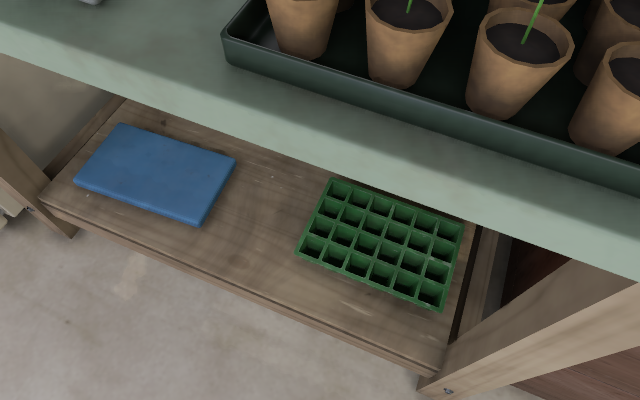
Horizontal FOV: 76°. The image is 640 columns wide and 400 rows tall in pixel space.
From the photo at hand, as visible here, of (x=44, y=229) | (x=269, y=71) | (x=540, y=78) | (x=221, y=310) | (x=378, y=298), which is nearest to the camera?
(x=540, y=78)

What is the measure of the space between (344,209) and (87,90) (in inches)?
34.04

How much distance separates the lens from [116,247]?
1.144m

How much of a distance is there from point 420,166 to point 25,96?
3.773 feet

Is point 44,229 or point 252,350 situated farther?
point 44,229

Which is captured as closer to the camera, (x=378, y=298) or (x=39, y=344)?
(x=378, y=298)

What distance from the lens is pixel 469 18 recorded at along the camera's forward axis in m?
0.327

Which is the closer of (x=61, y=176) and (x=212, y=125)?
(x=212, y=125)

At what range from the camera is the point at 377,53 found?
0.853 ft

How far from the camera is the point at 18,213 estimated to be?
114.4 centimetres

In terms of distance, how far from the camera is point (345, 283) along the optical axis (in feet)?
2.965

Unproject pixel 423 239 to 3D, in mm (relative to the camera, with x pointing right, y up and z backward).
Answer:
(234, -89, -930)

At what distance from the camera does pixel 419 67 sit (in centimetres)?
26.8

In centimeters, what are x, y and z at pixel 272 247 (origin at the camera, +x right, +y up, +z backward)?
(-10.9, -10.9, -94.2)

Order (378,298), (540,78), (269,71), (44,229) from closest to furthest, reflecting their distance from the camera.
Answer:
(540,78), (269,71), (378,298), (44,229)

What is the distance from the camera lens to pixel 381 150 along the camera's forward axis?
0.263 meters

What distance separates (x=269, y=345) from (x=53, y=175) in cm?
69.6

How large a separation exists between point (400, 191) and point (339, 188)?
0.711 metres

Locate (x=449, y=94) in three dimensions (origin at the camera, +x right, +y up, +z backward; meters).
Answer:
(0.089, 0.073, -0.283)

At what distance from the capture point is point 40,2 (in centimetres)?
32.7

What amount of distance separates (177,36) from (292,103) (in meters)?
0.111

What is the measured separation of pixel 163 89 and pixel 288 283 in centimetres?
65.8

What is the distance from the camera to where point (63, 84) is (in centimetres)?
113.3
